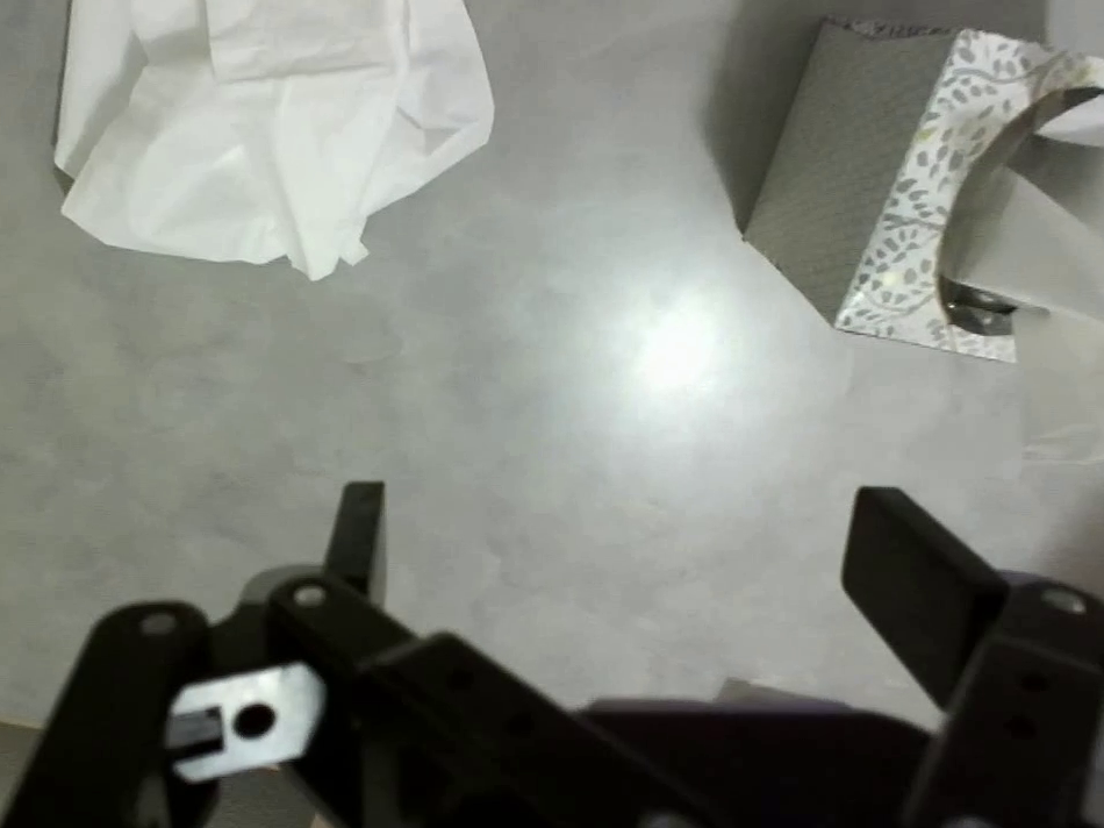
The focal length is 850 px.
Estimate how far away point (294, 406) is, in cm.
51.4
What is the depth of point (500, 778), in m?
0.078
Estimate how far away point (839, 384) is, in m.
0.491
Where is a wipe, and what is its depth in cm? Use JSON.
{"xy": [270, 113], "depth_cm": 38.9}
